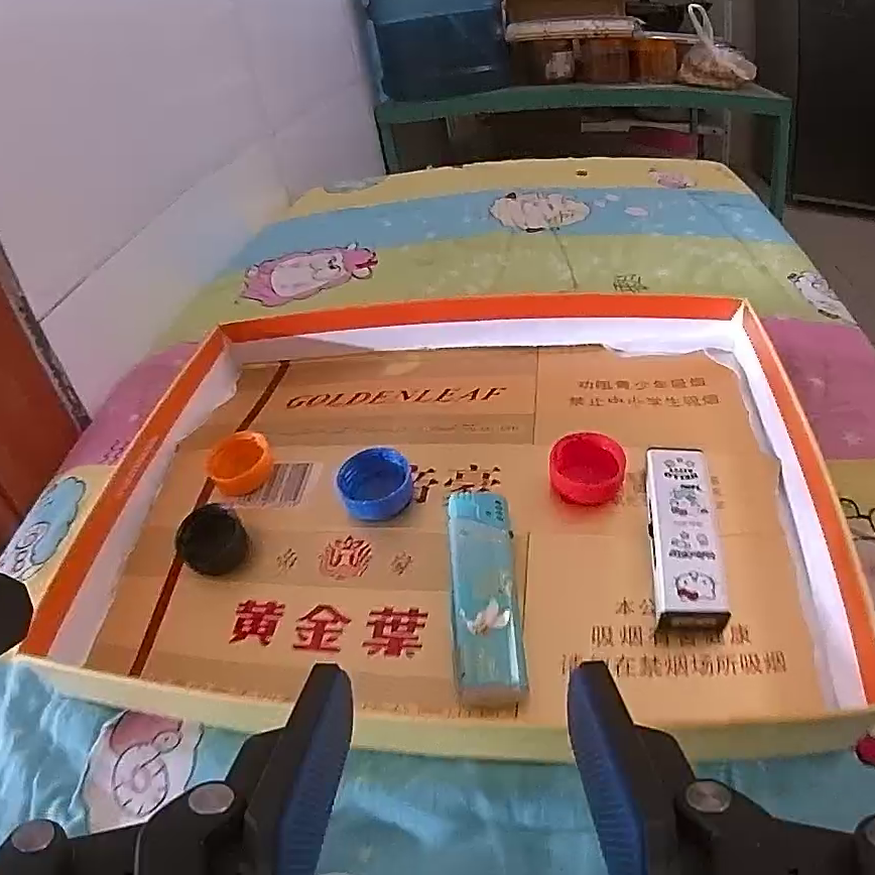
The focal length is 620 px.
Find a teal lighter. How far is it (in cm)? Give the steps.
Pixel: (489, 597)
Opposite edges: (450, 600), (515, 596)
Apparent size = sqrt((515 - 450)**2 + (600 - 596)**2) = 65 px
Physical size ~ 2.2 cm
Distance from the camera = focal length * physical size / apparent size = 620 * 2.2 / 65 = 21.0 cm
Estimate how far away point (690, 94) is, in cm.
90.5
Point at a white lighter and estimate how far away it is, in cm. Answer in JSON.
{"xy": [685, 538], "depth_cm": 21.2}
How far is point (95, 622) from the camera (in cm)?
23.2
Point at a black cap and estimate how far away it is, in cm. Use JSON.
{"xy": [212, 538], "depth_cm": 24.1}
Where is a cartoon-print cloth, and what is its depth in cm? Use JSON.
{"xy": [573, 239], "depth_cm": 43.3}
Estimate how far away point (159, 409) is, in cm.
28.5
